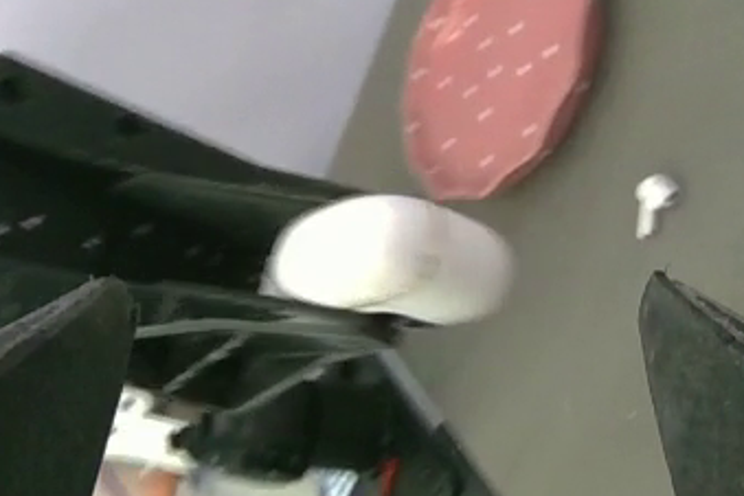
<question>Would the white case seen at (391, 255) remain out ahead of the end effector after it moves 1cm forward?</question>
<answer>yes</answer>
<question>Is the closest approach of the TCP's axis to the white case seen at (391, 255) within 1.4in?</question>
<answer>yes</answer>
